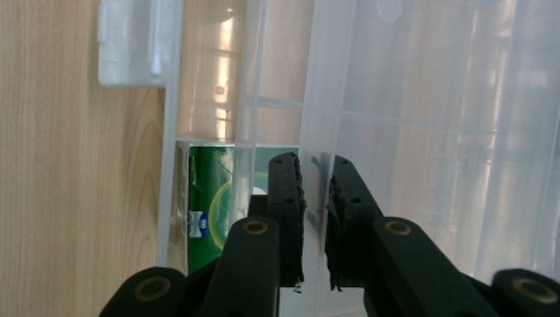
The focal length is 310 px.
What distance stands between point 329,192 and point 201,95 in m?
0.181

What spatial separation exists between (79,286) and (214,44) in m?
0.208

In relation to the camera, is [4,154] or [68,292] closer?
[4,154]

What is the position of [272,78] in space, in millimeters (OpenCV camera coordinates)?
(-6, -66, 253)

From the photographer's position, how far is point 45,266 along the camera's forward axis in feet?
0.694

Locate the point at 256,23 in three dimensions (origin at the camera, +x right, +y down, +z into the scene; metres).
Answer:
(-0.019, -0.111, 0.251)

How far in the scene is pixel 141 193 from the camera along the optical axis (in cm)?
23.3

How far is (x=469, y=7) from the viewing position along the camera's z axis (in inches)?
9.11

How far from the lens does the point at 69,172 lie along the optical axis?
0.212 m

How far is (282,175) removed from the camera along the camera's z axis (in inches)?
3.66

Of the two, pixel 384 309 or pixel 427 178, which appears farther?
pixel 427 178

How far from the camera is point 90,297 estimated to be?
0.225 metres

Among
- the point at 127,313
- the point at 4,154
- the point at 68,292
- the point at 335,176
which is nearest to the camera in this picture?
the point at 127,313

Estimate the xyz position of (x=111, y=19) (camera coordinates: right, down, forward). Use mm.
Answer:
(-92, -76, 167)

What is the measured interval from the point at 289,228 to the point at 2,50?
226mm

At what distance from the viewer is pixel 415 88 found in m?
0.222

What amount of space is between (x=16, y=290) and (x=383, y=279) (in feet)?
0.829

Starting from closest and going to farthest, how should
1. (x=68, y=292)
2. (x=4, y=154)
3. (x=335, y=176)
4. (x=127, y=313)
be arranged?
(x=127, y=313) → (x=335, y=176) → (x=4, y=154) → (x=68, y=292)

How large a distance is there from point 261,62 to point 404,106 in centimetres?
11.8

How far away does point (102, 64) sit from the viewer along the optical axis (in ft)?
0.552

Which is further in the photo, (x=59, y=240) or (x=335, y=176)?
(x=59, y=240)

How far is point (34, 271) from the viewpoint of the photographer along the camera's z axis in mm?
209
